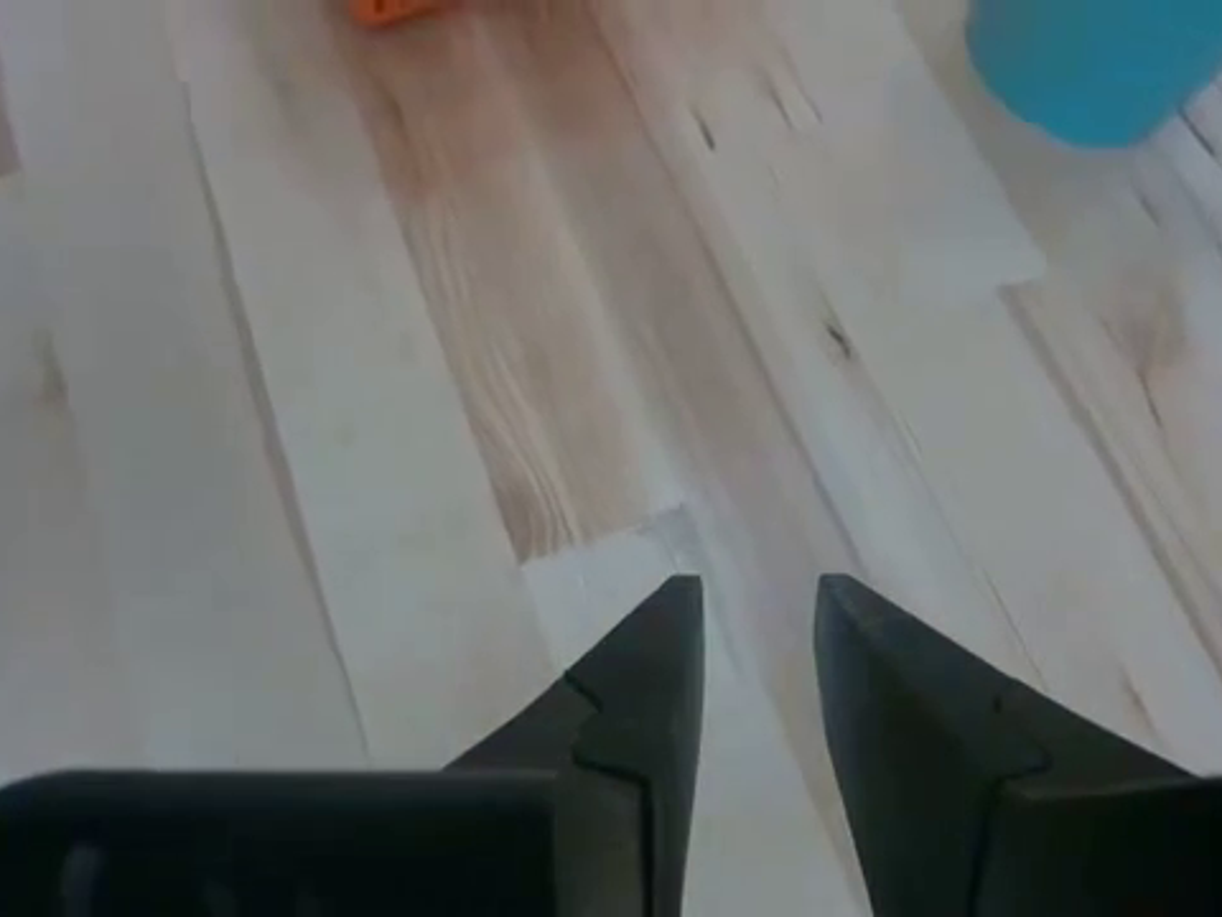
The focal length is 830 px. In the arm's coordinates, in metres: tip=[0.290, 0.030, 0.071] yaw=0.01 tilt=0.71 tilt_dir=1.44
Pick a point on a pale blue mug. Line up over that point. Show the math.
Pale blue mug: pixel (1095, 64)
Spot straight below the gripper: (685, 670)
Error right in the image ≈ 0.115 m
Error up in the image ≈ 0.169 m
Image right, in the arm's axes = (cos(yaw), sin(yaw)) = (cos(0.01), sin(0.01)) = (1.000, 0.010)
Image up, in the arm's axes = (-sin(yaw), cos(yaw)) = (-0.010, 1.000)
Move = error right * image right + error up * image up = 0.115 * (1.000, 0.010) + 0.169 * (-0.010, 1.000) = (0.113, 0.170) m
New position = tip + move = (0.290, 0.030) + (0.113, 0.170) = (0.403, 0.200) m
Length of the move = sqrt(0.113^2 + 0.170^2) = 0.204 m
Lined up before moving (within 0.02 m)? 0.204 >= 0.02, so no
